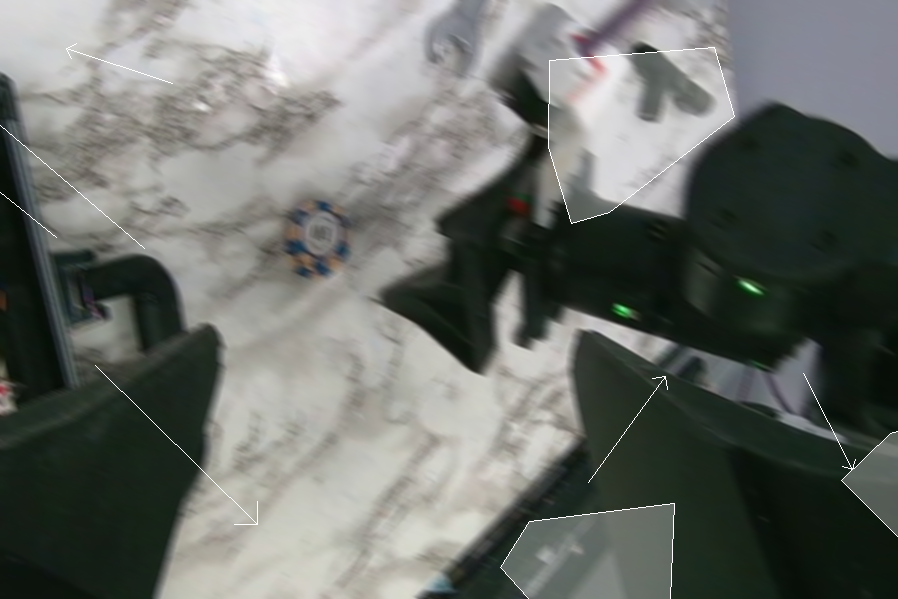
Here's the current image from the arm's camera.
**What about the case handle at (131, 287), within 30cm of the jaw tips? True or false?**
True.

